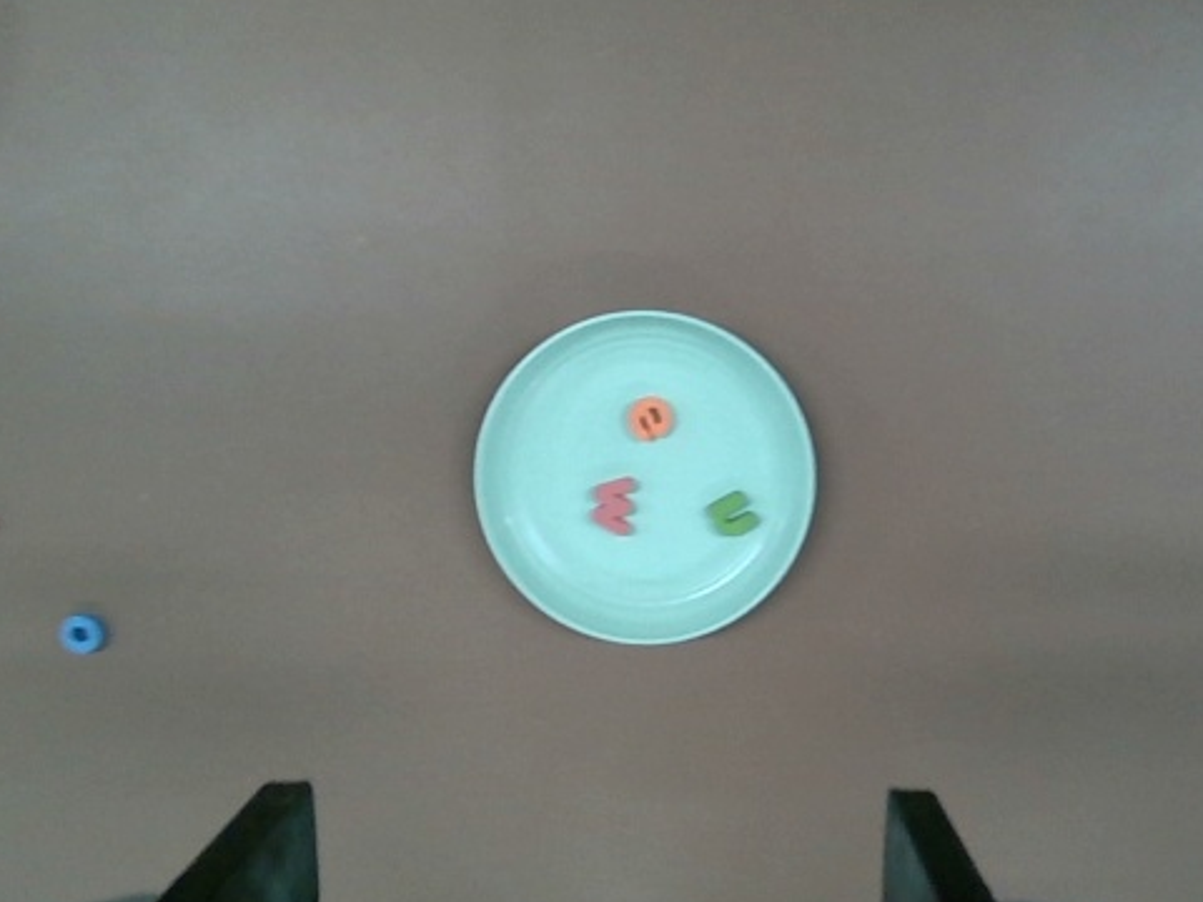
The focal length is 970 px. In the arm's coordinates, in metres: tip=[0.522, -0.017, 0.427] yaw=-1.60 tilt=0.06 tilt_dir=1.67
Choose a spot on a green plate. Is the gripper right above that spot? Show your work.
Green plate: pixel (535, 537)
Spot straight below the gripper: (688, 469)
Error right in the image ≈ -0.094 m
Error up in the image ≈ -0.041 m
Image right, in the arm's axes = (cos(yaw), sin(yaw)) = (cos(-1.60), sin(-1.60)) = (-0.029, -1.000)
Image up, in the arm's axes = (-sin(yaw), cos(yaw)) = (1.000, -0.029)
Move = error right * image right + error up * image up = -0.094 * (-0.029, -1.000) + (-0.041) * (1.000, -0.029) = (-0.038, 0.095) m
Goal = tip + move = (0.522, -0.017) + (-0.038, 0.095) = (0.484, 0.078) m
Length of the move = sqrt((-0.038)^2 + 0.095^2) = 0.102 m
Lined up (within 0.02 m)? 0.102 >= 0.02, so no
